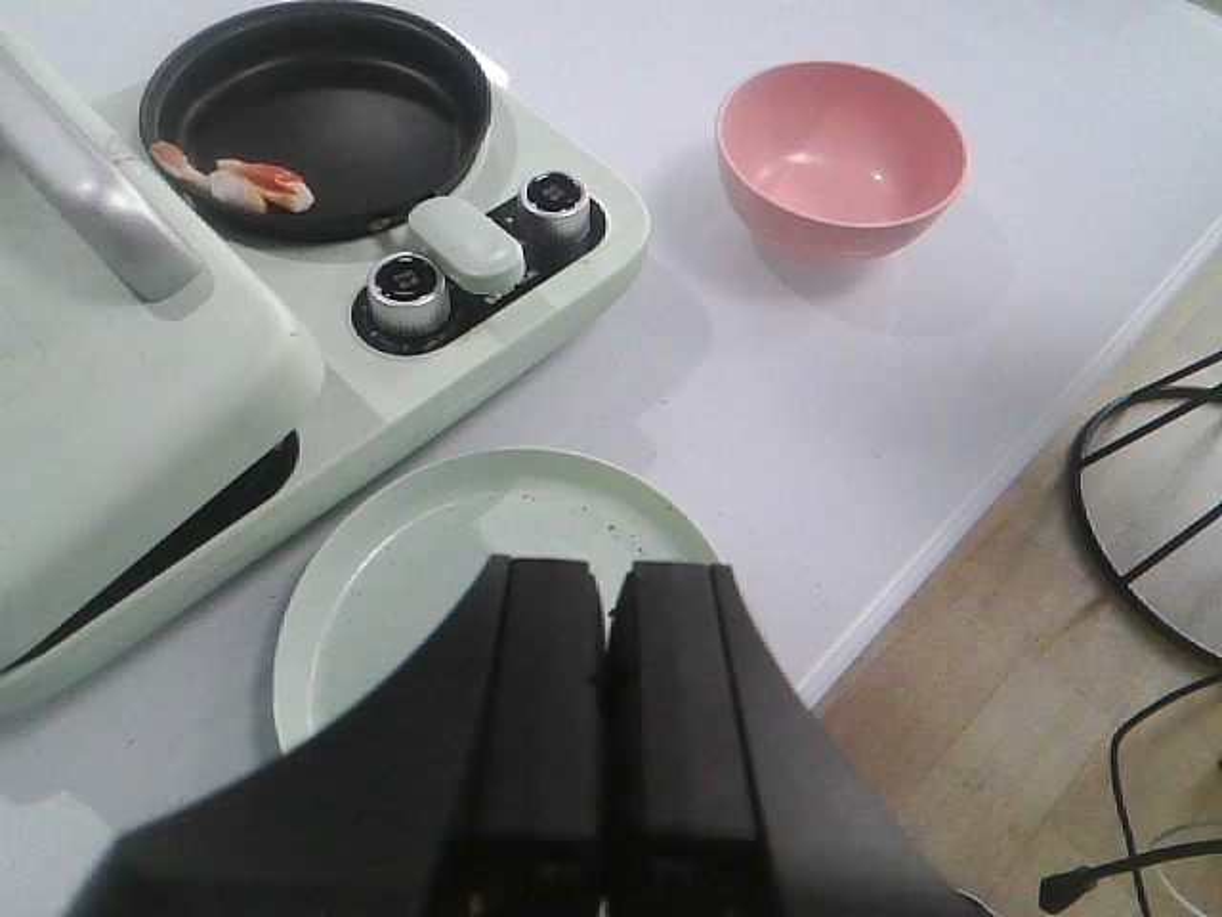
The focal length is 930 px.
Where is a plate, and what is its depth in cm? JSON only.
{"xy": [401, 562], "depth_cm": 40.5}
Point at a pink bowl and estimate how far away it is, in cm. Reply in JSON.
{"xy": [842, 161], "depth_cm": 55.2}
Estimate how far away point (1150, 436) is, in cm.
143.2
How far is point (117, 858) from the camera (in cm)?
6.1
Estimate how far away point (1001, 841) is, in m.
1.093
